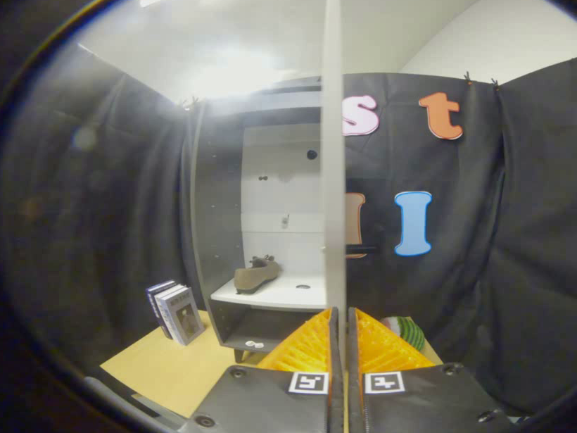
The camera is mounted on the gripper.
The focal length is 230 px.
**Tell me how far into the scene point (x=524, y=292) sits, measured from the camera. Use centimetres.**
49.9

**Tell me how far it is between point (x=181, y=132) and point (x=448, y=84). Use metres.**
1.443

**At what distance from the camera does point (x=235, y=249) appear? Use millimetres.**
791

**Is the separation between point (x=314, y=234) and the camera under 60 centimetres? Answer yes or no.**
no

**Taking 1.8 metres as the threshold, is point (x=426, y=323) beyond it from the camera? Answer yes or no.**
no

